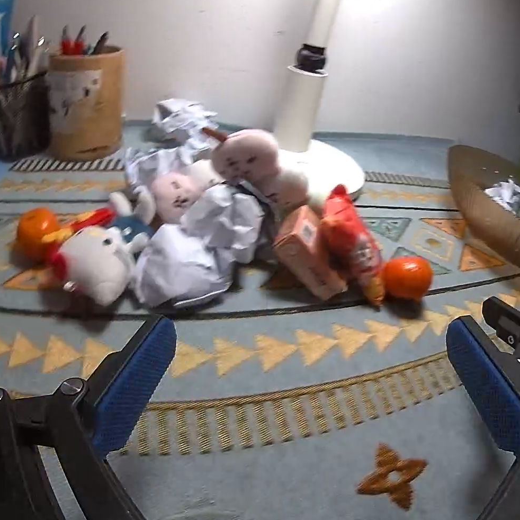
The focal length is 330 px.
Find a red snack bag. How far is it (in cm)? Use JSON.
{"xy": [351, 243], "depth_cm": 21.6}
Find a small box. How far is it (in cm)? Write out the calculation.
Position in the image: (298, 245)
Edges: (285, 265), (326, 248)
Apparent span = √((326 − 285)² + (265 − 248)²) = 44 px
Physical span ≈ 3.0 cm
Distance = focal length × physical span ÷ apparent span = 330 × 3.0 ÷ 44 = 22.5 cm
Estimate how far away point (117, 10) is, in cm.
28.2
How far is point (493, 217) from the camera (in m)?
0.288
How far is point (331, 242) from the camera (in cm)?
21.8
